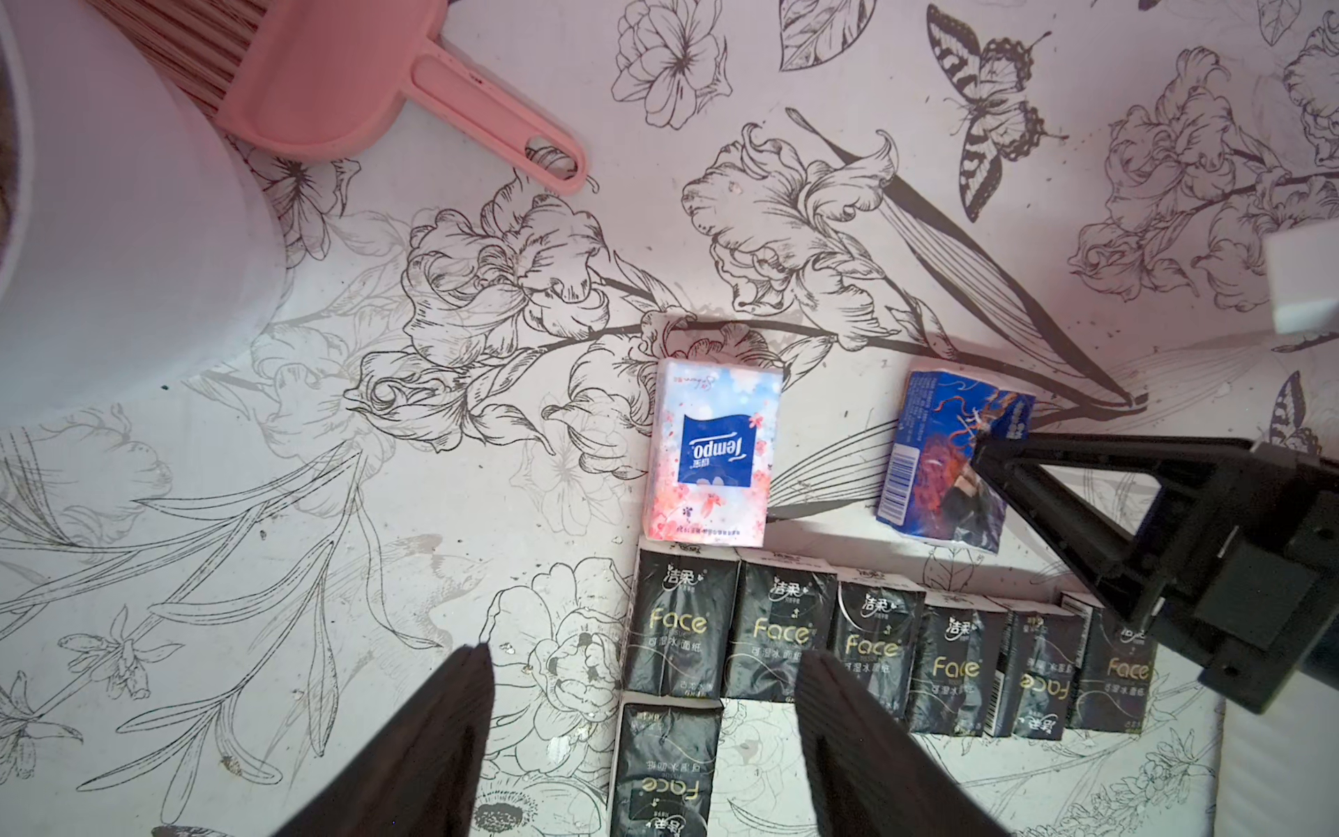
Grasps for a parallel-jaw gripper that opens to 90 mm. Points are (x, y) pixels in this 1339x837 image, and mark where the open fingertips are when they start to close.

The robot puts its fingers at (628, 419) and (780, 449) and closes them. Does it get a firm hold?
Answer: Yes

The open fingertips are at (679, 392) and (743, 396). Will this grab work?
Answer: No

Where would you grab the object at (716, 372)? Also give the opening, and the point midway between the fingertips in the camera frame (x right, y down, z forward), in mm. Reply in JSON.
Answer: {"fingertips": [[626, 438], [778, 455]], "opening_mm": 74, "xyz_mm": [25, 16, 222]}

